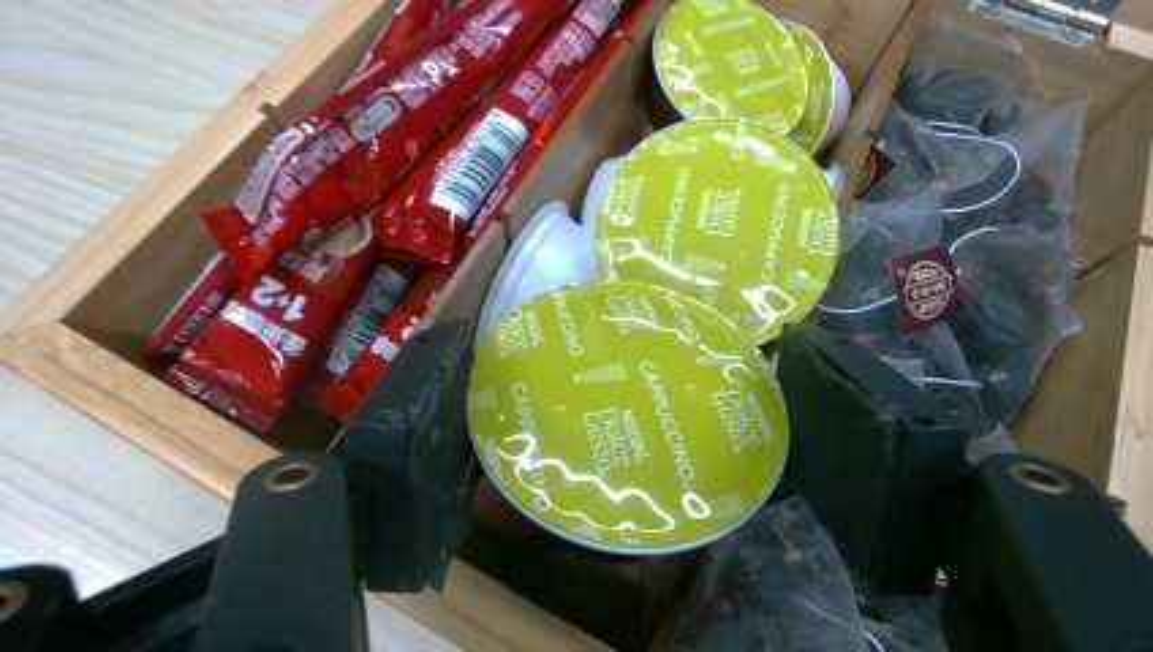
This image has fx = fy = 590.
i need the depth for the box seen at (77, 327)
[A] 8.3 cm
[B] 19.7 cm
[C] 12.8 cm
C
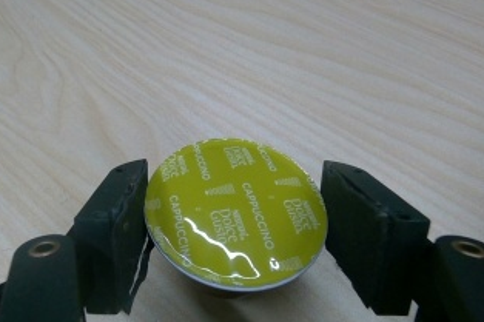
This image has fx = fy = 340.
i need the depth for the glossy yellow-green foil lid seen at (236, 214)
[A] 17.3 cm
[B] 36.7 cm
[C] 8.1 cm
C
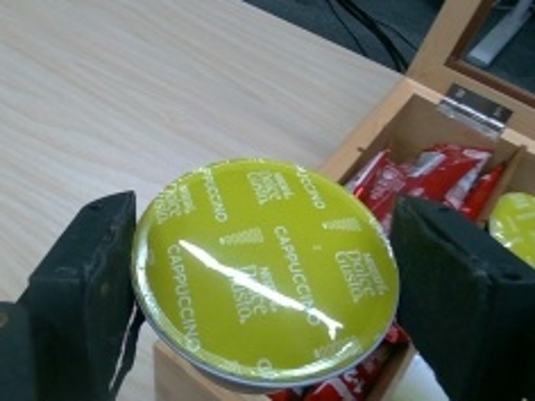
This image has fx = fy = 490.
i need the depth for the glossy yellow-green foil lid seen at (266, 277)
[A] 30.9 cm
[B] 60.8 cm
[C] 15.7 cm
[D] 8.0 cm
D
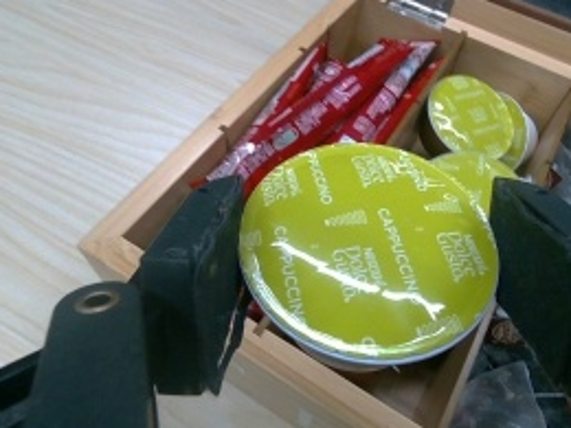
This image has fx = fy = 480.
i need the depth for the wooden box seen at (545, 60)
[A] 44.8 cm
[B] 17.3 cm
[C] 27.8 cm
C
